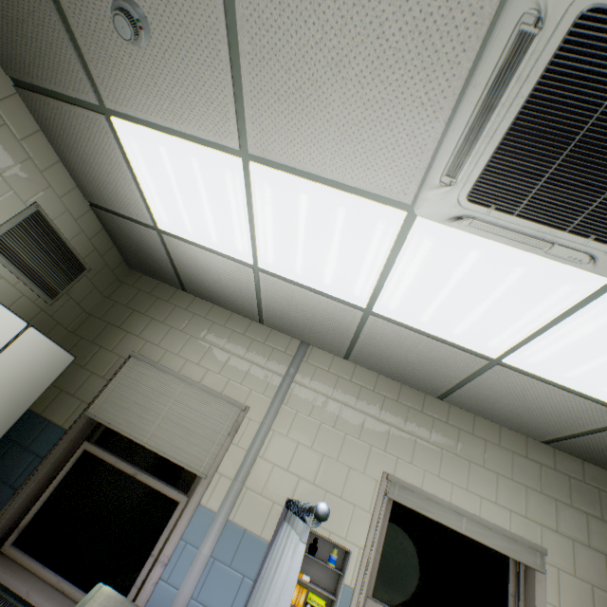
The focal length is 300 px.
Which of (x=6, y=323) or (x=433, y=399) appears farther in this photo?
(x=433, y=399)

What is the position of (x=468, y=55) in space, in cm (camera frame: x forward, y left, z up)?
(105, -57, 86)

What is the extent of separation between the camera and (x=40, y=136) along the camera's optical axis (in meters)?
2.34

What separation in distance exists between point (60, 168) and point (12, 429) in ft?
7.60

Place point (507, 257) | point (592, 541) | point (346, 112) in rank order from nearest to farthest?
point (346, 112), point (507, 257), point (592, 541)

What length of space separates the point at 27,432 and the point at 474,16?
4.01m

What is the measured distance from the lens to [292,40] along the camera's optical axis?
123cm

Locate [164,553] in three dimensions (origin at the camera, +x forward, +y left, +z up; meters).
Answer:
(2.28, 1.04, -1.88)

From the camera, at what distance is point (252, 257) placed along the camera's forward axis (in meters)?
2.51

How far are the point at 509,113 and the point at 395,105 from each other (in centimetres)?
42

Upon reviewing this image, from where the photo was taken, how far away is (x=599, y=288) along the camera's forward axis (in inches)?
59.7

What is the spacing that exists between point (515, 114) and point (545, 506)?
10.5 ft

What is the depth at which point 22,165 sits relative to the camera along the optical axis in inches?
90.6

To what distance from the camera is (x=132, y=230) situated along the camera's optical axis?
296 centimetres

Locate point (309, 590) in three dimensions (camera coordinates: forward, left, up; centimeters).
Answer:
(223, -5, -211)

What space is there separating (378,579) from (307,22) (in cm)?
357

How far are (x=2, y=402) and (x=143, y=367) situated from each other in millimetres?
1005

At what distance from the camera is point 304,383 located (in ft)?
10.1

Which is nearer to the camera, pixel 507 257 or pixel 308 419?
pixel 507 257

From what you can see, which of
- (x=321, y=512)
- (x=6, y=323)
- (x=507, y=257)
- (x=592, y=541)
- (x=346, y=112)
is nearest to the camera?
(x=321, y=512)

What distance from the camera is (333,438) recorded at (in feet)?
9.25

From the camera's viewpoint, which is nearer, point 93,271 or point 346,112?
point 346,112

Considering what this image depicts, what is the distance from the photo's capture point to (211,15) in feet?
4.18
